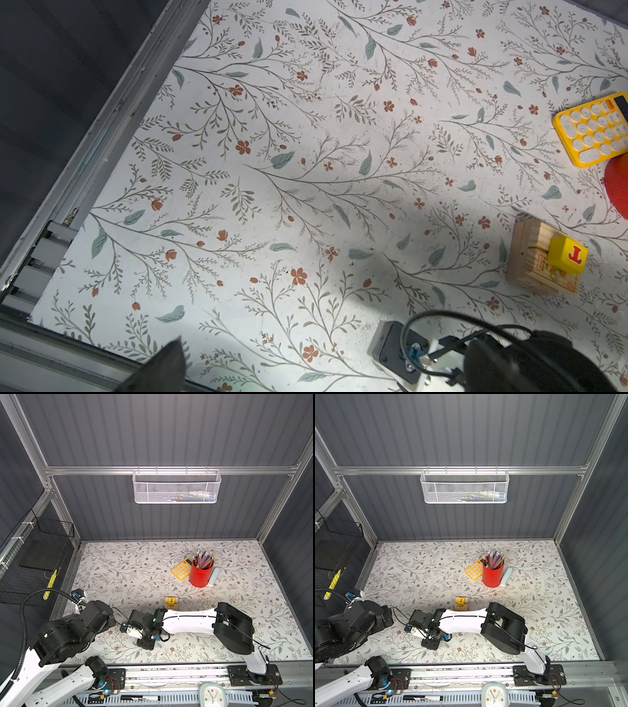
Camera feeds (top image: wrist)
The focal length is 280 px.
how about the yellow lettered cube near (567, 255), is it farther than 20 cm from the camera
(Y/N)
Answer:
Y
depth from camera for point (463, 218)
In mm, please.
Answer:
370
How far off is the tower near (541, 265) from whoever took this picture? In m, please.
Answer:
0.321
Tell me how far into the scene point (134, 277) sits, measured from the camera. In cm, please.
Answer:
31.1
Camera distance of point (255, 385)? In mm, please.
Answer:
300
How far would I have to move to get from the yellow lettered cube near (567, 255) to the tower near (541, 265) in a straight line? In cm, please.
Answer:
2.7
